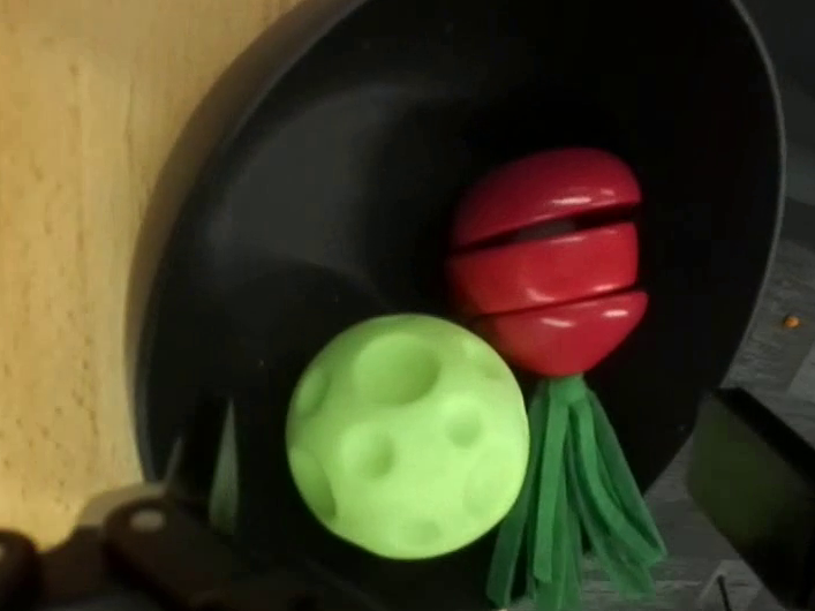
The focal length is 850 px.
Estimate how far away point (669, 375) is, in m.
0.251
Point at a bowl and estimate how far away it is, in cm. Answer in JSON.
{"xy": [319, 179], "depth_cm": 22.3}
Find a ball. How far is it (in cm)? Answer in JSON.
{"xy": [409, 437], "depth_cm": 20.4}
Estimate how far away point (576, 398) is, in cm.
24.0
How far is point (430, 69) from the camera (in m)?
0.219
